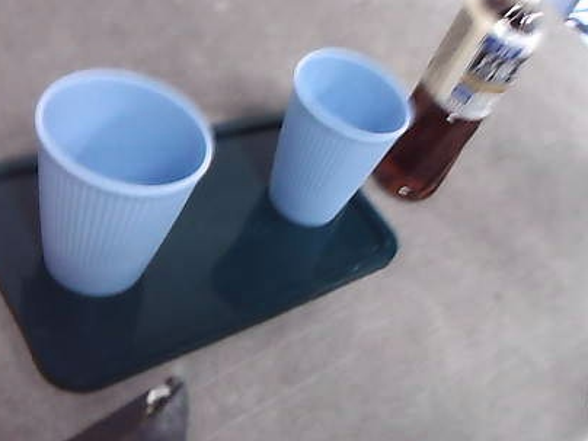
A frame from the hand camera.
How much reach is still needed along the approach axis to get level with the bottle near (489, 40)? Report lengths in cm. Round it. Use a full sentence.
The forward distance from the fingertips along the tool axis to the bottle near (489, 40) is 38 centimeters.

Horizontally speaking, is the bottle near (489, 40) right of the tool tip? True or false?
True

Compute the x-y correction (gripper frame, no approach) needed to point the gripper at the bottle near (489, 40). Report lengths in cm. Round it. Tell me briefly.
Shift 7 centimeters right and 4 centimeters up.

